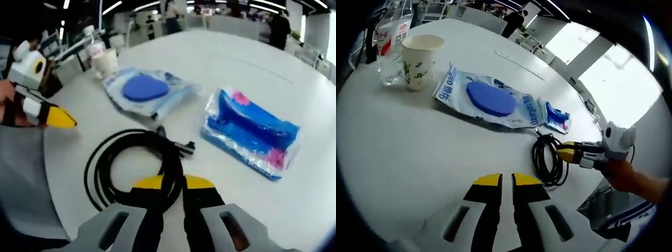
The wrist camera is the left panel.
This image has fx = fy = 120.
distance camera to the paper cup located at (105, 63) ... 25.6 cm
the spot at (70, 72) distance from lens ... 120.3 cm
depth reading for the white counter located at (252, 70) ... 26.0 cm
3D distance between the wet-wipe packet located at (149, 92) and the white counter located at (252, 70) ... 28.3 cm
